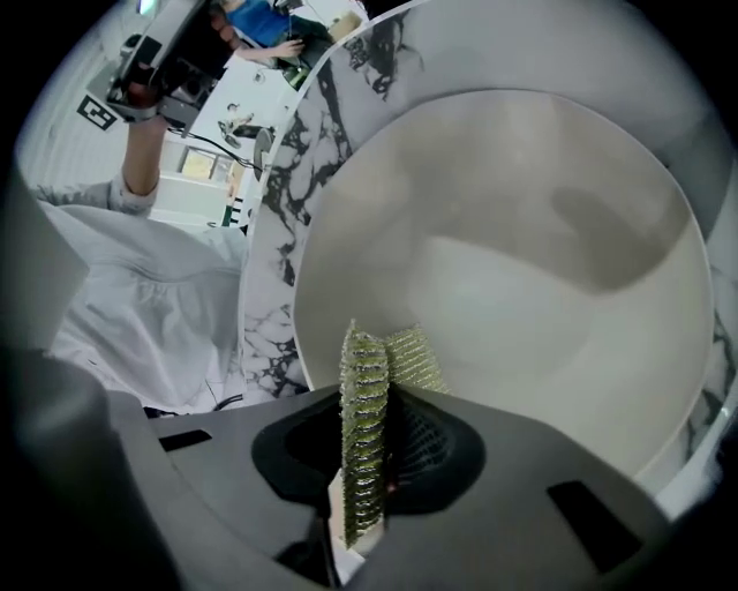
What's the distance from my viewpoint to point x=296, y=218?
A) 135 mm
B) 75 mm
A) 135 mm
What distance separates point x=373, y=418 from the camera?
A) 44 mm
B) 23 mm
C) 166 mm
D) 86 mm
D) 86 mm
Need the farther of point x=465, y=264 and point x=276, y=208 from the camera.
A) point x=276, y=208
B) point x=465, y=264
B) point x=465, y=264
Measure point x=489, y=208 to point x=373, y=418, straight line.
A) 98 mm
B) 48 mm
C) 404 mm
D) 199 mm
D) 199 mm
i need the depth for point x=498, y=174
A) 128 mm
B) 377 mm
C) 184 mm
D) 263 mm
A) 128 mm
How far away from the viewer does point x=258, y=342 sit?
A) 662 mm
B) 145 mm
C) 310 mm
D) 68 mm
B) 145 mm
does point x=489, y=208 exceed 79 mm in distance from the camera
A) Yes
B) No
A) Yes
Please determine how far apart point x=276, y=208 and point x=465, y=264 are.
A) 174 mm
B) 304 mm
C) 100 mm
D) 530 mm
A) 174 mm
